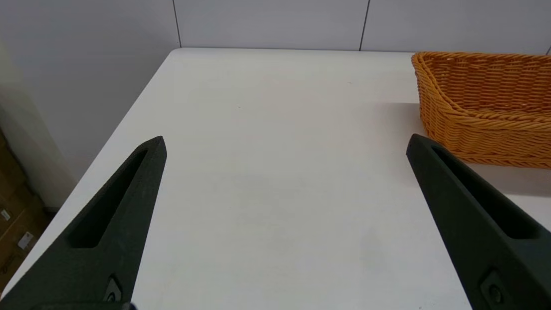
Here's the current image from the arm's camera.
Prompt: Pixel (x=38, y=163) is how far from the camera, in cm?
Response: I'd say 100.9 centimeters.

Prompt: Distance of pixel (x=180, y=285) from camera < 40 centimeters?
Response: yes

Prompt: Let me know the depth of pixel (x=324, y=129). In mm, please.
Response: It's roughly 490 millimeters from the lens.

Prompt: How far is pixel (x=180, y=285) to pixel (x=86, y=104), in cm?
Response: Roughly 70.4 centimeters.

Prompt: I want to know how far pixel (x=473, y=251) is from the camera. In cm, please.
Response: Pixel (x=473, y=251) sits about 8.5 centimeters away.

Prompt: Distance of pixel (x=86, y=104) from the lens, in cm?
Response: About 81.3 centimeters.

